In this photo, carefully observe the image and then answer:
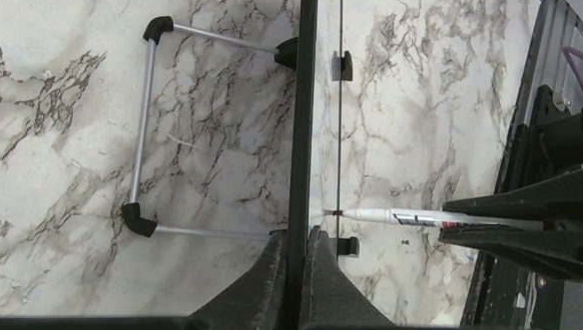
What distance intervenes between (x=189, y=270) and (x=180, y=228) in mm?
29

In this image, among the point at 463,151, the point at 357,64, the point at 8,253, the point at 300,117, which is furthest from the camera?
the point at 463,151

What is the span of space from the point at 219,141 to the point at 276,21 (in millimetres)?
130

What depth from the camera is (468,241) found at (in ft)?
0.796

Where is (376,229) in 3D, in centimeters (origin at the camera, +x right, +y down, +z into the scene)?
(7.5, 5.7, 37.9)

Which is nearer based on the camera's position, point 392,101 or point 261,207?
point 261,207

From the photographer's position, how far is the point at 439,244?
1.351 ft

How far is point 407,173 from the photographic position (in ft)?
1.368

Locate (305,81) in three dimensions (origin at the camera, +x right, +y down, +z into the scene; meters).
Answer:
(0.004, -0.025, 0.135)

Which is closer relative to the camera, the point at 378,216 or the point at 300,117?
the point at 300,117

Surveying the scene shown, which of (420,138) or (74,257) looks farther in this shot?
(420,138)

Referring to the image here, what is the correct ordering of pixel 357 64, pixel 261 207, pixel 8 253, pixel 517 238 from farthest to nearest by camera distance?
pixel 357 64, pixel 261 207, pixel 8 253, pixel 517 238

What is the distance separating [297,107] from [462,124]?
400 millimetres

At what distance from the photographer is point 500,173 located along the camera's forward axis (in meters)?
0.493

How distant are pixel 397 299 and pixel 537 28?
20.00 inches

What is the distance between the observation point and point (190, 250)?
294 mm

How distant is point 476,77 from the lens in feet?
1.711

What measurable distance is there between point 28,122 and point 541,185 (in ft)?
0.973

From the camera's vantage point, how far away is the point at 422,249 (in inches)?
15.73

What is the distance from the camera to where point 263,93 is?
35.8cm

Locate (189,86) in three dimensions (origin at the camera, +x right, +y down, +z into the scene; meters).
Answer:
(-0.074, -0.057, 0.327)

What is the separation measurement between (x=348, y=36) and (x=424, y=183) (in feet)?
0.534

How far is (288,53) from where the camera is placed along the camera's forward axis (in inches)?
14.49
